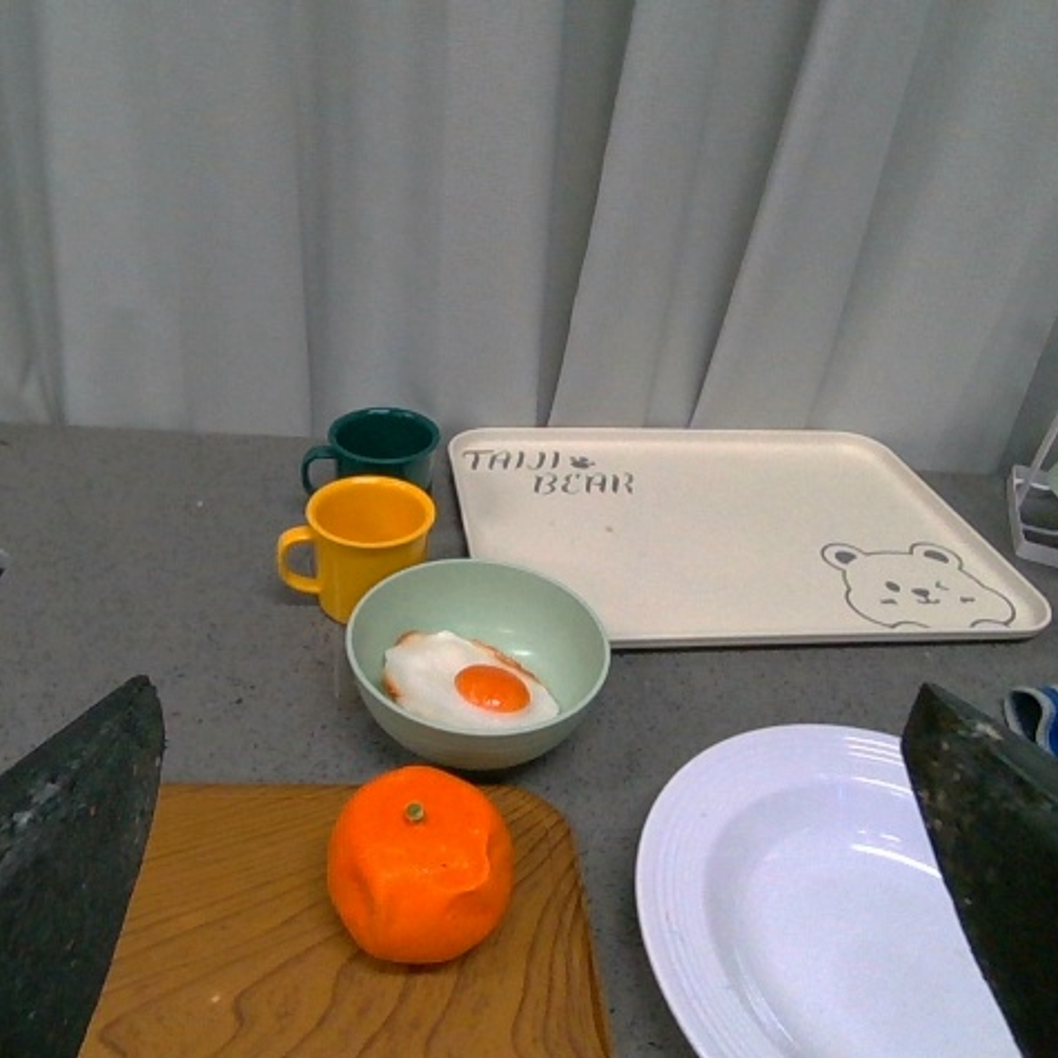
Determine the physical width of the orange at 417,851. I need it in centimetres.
7
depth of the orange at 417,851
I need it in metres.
0.33
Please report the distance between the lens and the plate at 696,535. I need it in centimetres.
65
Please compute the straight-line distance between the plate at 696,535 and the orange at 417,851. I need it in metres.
0.39
